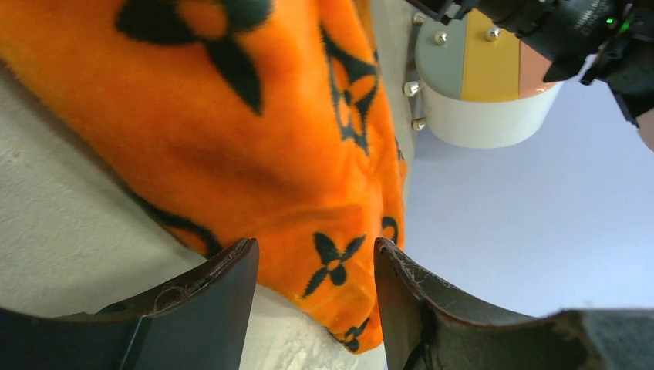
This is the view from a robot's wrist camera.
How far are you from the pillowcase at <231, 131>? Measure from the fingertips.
6.2 centimetres
